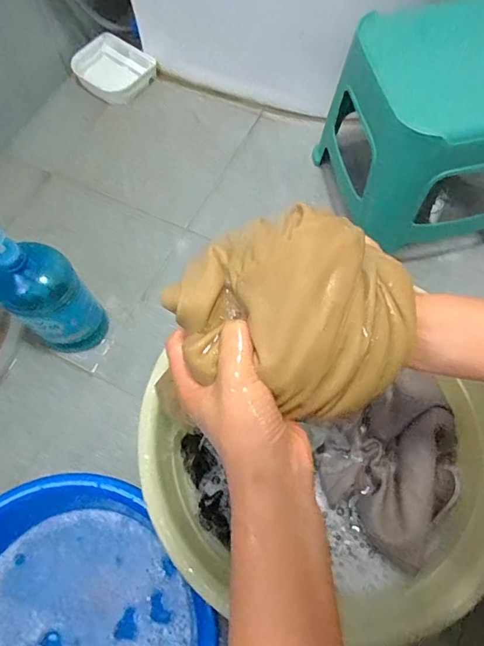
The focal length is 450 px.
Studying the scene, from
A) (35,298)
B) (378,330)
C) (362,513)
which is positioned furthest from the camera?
(35,298)

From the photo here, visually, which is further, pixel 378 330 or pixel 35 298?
pixel 35 298

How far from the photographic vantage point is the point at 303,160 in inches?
32.96

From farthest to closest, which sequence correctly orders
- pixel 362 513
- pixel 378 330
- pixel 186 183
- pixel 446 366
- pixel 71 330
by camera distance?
pixel 186 183 > pixel 71 330 > pixel 362 513 > pixel 446 366 > pixel 378 330

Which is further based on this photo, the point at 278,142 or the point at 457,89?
the point at 278,142

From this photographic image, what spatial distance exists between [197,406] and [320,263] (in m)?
0.119

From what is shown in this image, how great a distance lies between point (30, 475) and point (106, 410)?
0.133 meters

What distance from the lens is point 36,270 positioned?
56.9 cm

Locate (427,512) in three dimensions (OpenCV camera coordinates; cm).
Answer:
(20.0, 20.4, 49.1)

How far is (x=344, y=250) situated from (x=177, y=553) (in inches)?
13.95

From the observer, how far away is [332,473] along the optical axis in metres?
0.545

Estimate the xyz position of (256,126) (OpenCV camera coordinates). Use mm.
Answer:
(28, -372, 860)

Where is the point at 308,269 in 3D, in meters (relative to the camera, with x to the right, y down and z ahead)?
(0.038, -0.031, 0.260)

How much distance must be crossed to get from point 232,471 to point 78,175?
0.740 m

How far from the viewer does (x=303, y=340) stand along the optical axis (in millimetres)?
262

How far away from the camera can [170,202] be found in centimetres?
81.6

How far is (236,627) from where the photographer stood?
0.230 meters

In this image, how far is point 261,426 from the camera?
10.38 inches

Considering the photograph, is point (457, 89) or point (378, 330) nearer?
point (378, 330)

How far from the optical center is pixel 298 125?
2.823ft

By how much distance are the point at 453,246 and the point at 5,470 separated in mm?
773

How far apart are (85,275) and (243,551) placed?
0.602 meters

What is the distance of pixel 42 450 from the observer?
0.656 metres
